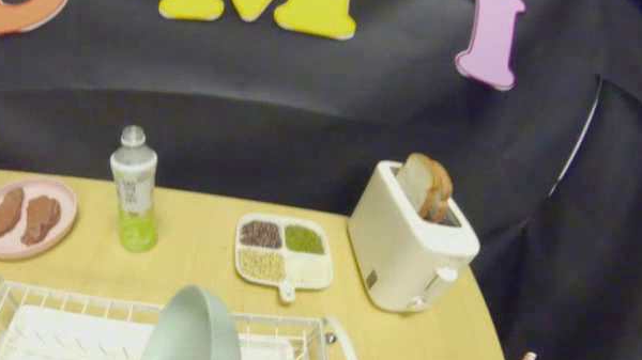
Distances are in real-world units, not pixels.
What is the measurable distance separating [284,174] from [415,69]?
398 mm

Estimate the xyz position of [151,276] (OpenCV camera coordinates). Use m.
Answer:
(-0.252, 0.163, 0.452)

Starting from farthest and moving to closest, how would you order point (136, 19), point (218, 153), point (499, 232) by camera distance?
point (499, 232) > point (218, 153) > point (136, 19)

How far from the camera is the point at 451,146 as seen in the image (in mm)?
787

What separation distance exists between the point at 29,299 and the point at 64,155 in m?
0.442

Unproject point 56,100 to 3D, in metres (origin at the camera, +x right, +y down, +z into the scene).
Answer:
(-0.525, -0.227, 0.553)

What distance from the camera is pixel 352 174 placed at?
0.784m

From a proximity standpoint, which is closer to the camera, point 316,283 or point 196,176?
point 316,283

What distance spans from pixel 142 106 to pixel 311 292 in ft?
1.707

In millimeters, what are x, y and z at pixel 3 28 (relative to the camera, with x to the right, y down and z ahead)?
(-590, -432, 416)

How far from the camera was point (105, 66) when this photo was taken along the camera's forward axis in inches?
21.75

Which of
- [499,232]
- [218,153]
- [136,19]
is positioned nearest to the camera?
[136,19]

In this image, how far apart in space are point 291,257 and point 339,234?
0.563 feet

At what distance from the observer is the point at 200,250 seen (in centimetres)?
54.0

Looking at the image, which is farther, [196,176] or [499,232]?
[499,232]

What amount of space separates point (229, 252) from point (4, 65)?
676mm

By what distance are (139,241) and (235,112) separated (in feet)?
1.139

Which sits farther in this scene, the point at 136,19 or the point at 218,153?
the point at 218,153

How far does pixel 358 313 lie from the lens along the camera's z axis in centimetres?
53.1

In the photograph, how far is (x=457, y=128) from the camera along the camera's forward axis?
764mm

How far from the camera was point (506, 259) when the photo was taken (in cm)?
96.2

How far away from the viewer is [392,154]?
775 millimetres

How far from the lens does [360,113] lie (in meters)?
0.714
